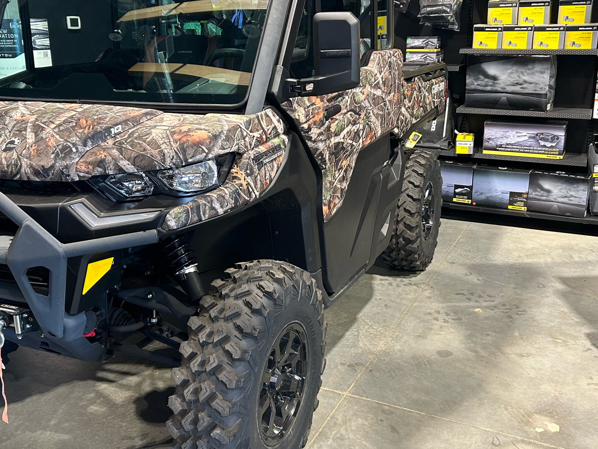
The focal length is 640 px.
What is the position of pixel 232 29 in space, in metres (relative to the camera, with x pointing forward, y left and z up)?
(2.30, 0.24, 0.71)

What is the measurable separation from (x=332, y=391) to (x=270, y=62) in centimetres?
160

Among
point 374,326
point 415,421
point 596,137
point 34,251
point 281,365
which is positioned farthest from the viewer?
point 596,137

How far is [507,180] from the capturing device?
17.7 ft

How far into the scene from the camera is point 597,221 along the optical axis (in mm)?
5156

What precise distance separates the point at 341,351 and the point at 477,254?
188 centimetres

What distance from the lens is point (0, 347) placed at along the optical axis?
214cm

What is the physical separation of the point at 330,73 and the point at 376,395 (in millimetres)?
1542

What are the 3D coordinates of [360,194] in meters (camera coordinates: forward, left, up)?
(3.08, -0.30, 0.15)

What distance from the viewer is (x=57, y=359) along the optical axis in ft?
11.1

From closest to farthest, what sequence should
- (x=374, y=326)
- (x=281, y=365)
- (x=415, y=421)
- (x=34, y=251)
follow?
(x=34, y=251) → (x=281, y=365) → (x=415, y=421) → (x=374, y=326)

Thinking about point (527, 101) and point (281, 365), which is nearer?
point (281, 365)

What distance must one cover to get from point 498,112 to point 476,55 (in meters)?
0.54

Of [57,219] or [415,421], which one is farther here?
[415,421]

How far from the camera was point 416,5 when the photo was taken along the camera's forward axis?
585 cm

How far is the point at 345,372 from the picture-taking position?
3198 mm

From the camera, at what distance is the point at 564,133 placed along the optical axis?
17.1 ft

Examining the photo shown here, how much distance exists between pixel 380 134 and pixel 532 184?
2634 mm

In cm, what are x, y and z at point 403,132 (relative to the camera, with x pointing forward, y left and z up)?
(361, -59, 52)

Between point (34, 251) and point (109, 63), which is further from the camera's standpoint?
point (109, 63)

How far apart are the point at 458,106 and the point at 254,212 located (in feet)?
12.7

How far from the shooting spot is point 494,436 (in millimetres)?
2686

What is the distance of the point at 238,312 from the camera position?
2.10 meters
